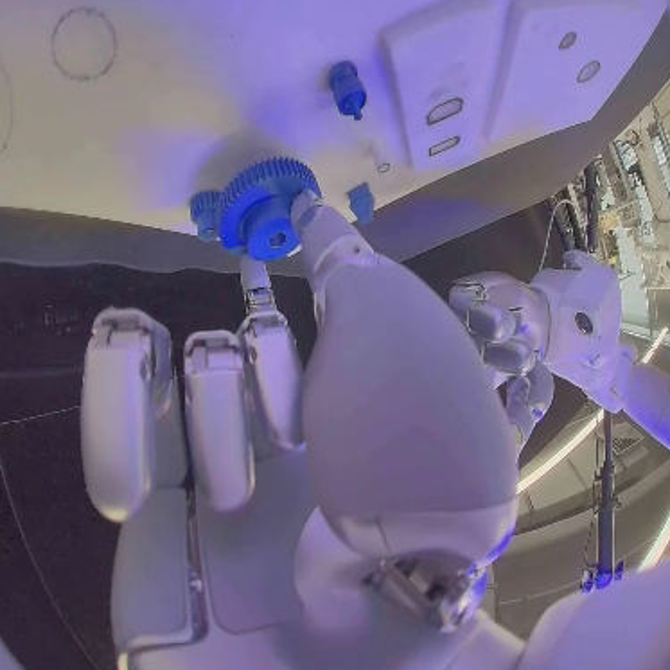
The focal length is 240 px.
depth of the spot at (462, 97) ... 0.100 m
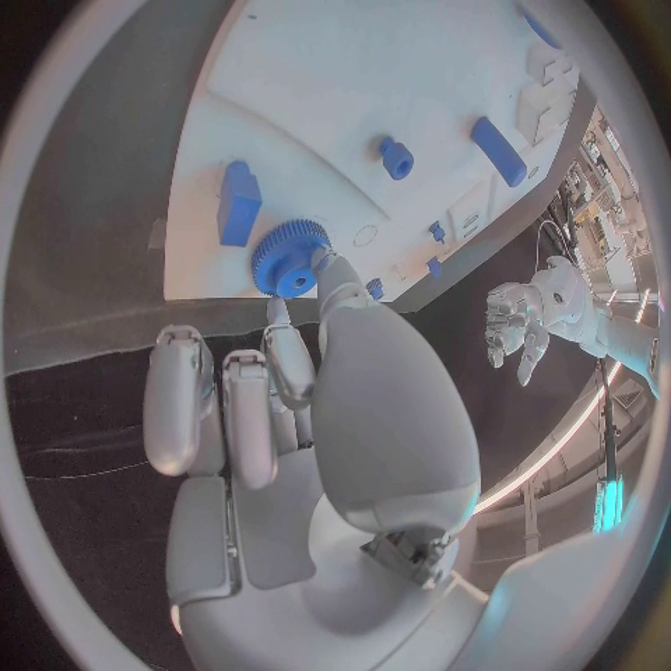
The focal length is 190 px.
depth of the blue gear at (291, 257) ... 0.116 m
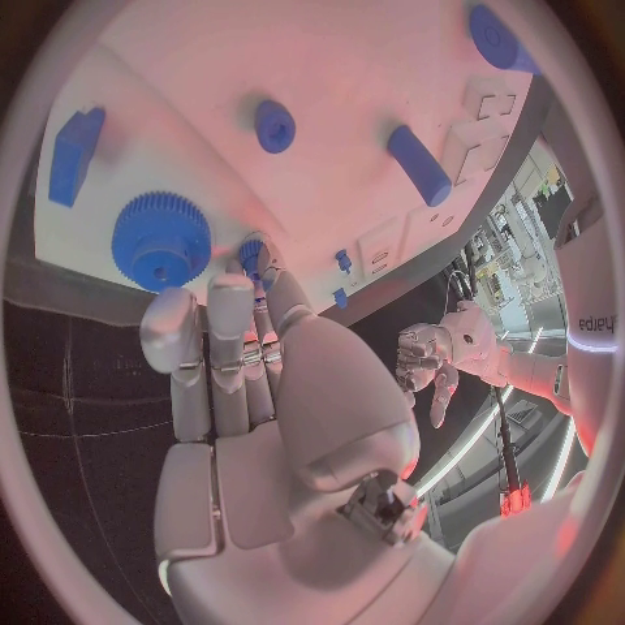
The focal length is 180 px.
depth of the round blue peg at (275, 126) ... 0.044 m
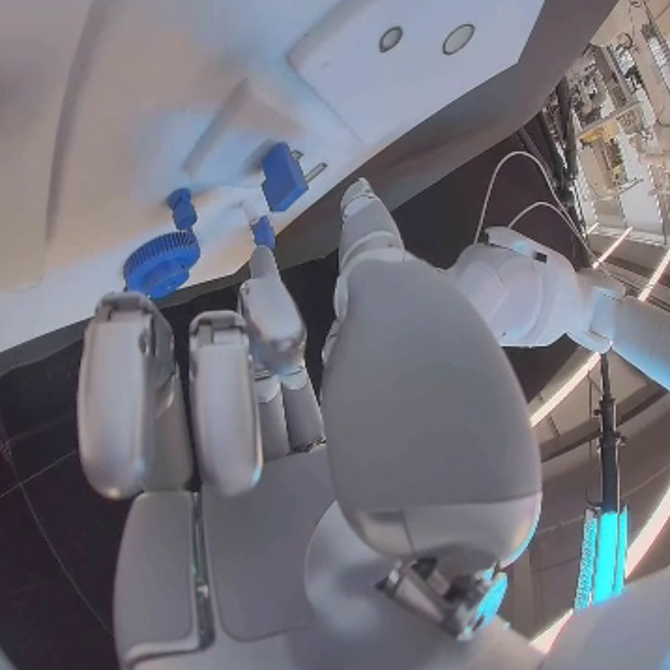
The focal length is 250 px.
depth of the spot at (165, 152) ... 0.084 m
